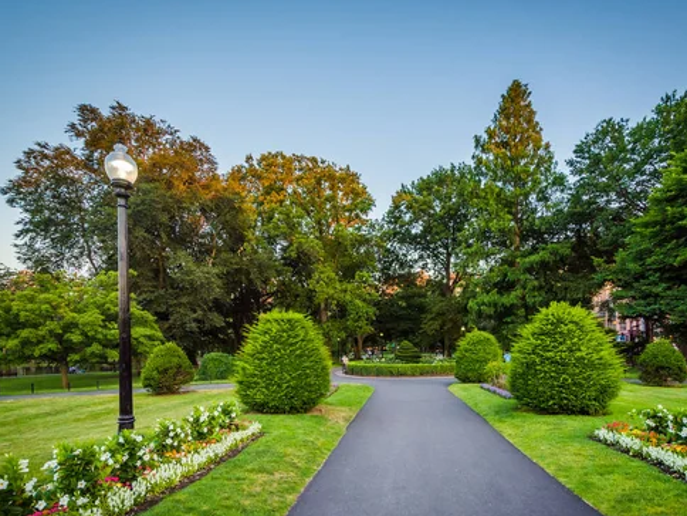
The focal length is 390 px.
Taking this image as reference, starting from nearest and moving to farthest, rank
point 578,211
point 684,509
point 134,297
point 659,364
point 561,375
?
point 684,509, point 561,375, point 659,364, point 134,297, point 578,211

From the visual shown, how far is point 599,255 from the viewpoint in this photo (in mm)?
30942

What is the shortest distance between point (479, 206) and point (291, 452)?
27.9 metres

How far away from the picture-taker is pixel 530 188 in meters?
29.1

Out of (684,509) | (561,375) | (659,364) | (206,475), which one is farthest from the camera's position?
(659,364)

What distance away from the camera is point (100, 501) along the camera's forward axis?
4380 millimetres

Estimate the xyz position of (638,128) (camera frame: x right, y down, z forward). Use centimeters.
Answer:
(2134, -933, 2670)

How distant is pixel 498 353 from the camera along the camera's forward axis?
61.9ft

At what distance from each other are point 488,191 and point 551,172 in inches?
199

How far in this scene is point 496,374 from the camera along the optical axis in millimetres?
16888

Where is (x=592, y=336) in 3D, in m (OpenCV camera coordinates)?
(6.39, 2.00, 9.40)

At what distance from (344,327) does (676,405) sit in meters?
27.7

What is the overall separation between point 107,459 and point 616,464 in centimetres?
723

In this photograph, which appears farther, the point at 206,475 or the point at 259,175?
the point at 259,175

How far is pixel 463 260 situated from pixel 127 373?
2904cm

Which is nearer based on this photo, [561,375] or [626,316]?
[561,375]

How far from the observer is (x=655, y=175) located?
26.9 meters

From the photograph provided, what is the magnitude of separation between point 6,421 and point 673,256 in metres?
31.5

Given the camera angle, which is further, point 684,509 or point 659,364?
point 659,364

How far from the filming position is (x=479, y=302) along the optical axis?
1174 inches

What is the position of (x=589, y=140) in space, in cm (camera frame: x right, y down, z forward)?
(1985, -945, 2993)

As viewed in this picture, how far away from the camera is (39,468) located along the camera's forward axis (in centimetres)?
676

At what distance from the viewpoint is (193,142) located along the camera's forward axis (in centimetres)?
3109
